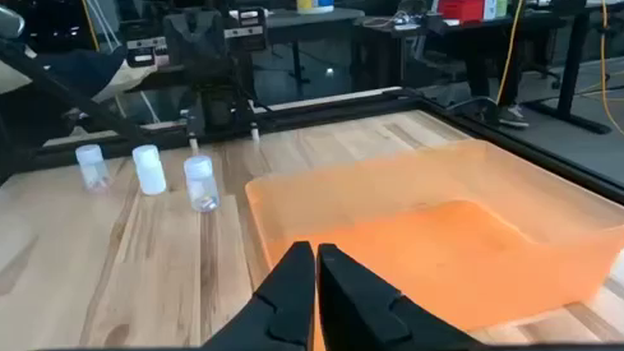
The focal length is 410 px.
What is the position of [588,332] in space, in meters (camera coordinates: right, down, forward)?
(0.186, 0.106, 0.290)

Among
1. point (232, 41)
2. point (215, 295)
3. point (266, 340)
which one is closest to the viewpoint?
point (266, 340)

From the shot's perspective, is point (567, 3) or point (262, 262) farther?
point (567, 3)

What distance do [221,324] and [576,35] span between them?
129.69 inches

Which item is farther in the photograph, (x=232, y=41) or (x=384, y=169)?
(x=232, y=41)

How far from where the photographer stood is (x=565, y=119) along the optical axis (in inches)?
118.17

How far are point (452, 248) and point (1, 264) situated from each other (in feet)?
1.494

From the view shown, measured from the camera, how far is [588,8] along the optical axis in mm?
2633

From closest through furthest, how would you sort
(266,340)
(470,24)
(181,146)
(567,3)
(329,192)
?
(266,340) < (329,192) < (181,146) < (470,24) < (567,3)

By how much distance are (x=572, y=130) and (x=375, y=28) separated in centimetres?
144.9

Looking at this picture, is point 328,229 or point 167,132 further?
point 167,132

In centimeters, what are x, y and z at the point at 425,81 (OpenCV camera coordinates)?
(80.4, -67.3, 306.2)

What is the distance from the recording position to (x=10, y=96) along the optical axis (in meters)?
0.648

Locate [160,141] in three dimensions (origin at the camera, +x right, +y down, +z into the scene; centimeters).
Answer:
(-26.4, -6.0, 70.2)

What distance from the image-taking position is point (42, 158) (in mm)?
660

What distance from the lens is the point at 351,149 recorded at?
630 mm

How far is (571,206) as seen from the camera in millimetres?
341

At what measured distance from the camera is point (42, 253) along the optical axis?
0.423 metres

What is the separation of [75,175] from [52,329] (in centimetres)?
36.4

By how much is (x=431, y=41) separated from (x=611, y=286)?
2555mm

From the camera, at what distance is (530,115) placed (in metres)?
3.168

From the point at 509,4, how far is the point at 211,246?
8.779 ft

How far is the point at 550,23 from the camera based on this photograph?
8.647ft
